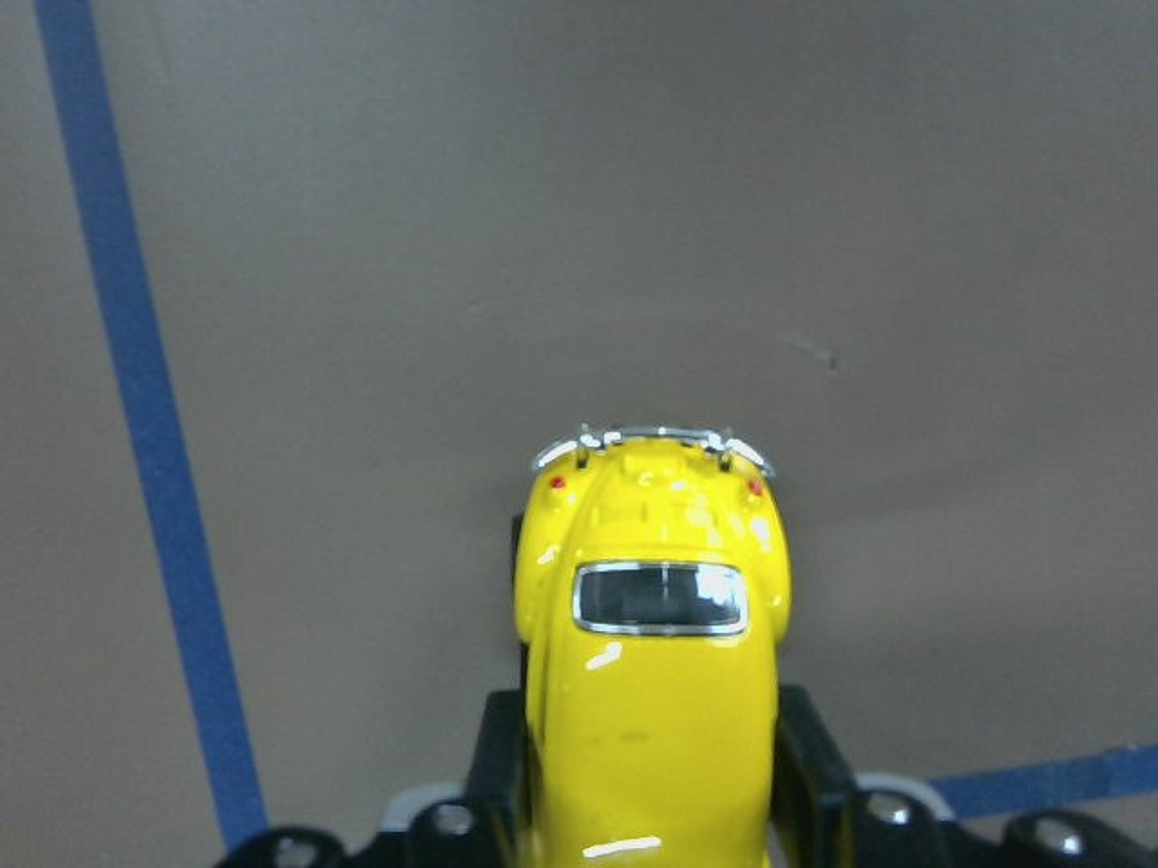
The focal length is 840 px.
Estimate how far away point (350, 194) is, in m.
0.156
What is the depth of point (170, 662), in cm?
16.9
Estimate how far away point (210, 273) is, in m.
0.158
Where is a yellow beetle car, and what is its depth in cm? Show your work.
Position in the image: (654, 586)
Opposite edges: (527, 647), (773, 647)
Span in the image = 773 - 527 = 246 px
Physical span ≈ 3.9 cm
Distance = focal length × physical span / span in the image = 840 × 3.9 / 246 = 13.3 cm
